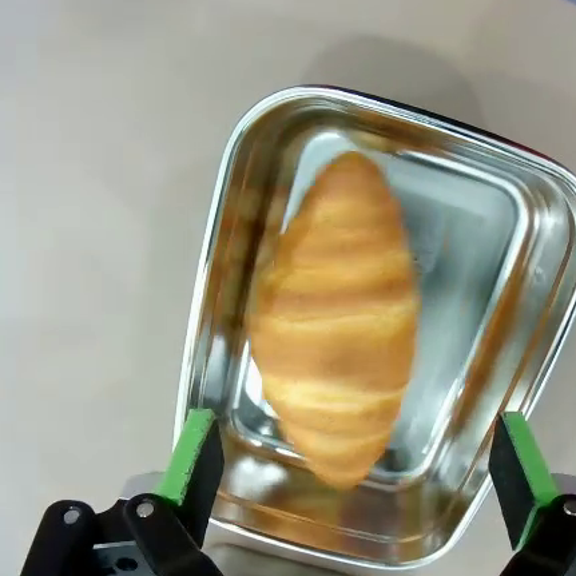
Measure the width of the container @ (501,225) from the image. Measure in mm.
127 mm
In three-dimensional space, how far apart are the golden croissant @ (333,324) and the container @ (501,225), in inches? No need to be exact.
3 in
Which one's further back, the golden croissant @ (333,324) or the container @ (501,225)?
the container
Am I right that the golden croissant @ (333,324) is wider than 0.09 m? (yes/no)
no
